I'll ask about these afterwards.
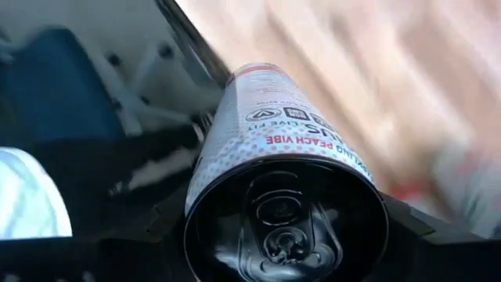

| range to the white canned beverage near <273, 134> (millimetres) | 73 |
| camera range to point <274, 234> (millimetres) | 72 |
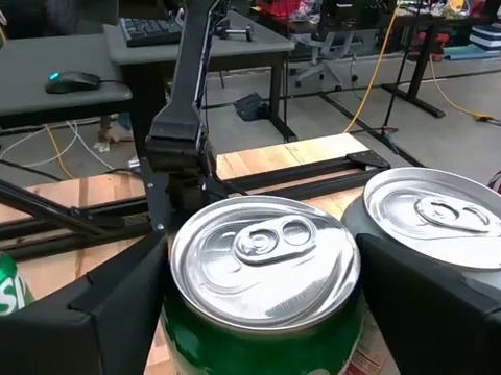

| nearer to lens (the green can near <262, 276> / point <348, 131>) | green can near <262, 276> |
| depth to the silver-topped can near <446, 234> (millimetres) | 115 |
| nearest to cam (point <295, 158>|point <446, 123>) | point <295, 158> |
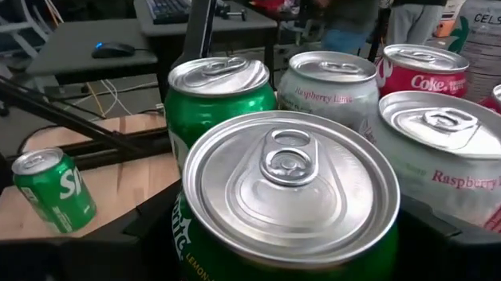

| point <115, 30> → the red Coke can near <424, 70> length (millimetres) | 1191 |
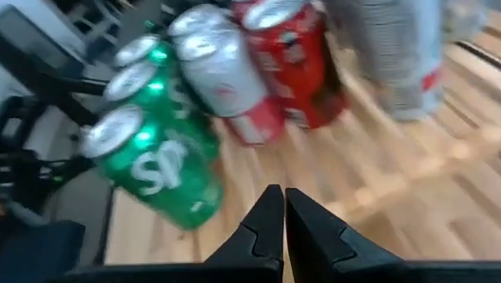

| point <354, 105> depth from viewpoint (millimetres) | 316 |
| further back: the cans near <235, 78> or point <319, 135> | point <319, 135> |
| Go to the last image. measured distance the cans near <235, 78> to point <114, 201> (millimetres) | 567 |
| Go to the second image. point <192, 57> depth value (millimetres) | 436 |
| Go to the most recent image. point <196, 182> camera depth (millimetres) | 277 |
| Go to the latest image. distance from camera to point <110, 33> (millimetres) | 2795 |
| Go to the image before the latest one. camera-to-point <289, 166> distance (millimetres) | 71 |
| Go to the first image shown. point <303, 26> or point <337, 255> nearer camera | point <337, 255> |
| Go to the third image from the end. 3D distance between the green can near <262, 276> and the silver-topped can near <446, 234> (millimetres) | 68 |
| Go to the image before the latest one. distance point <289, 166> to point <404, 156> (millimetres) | 62 |
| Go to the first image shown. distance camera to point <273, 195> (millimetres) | 70 |
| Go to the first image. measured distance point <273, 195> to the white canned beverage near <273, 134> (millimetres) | 17 |
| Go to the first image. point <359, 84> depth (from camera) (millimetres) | 308 |
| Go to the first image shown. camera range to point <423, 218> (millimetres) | 67 |
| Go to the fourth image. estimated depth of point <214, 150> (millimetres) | 348 |
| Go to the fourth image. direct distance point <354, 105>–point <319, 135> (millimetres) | 48 |
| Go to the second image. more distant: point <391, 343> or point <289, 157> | point <289, 157> |
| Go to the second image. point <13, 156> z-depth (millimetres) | 2260 |
